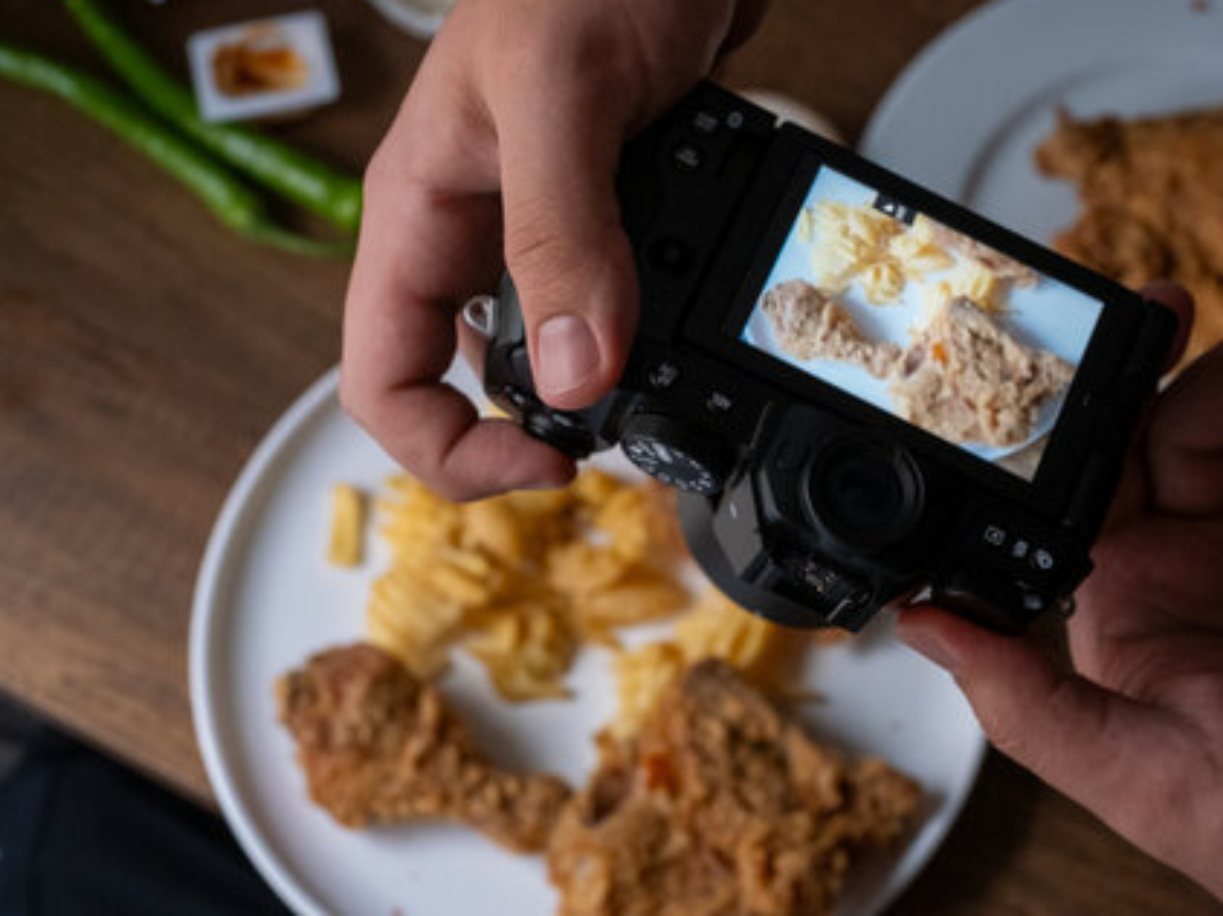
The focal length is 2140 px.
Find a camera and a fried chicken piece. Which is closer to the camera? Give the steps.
Camera: pixel (853, 378), depth ≈ 44.3 cm
Fried chicken piece: pixel (1198, 213), depth ≈ 57.5 cm
Comparison: 44.3 < 57.5
Closer to the camera: camera
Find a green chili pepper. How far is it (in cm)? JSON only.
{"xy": [186, 114], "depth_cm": 60.2}
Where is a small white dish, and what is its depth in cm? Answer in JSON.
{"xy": [265, 36], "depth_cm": 60.9}
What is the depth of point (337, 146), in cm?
60.4
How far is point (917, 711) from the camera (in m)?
0.541
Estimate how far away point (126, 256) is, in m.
0.596
